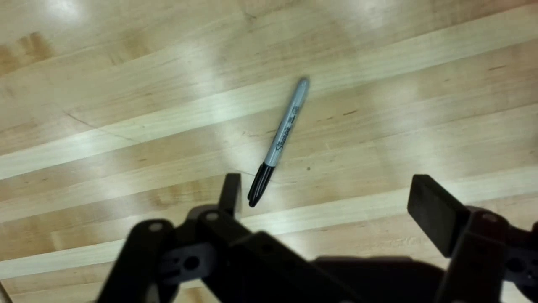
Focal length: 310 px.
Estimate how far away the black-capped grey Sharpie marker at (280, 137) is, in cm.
29.7
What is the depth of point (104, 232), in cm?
35.2
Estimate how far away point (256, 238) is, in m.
0.093
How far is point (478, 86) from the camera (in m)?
0.250
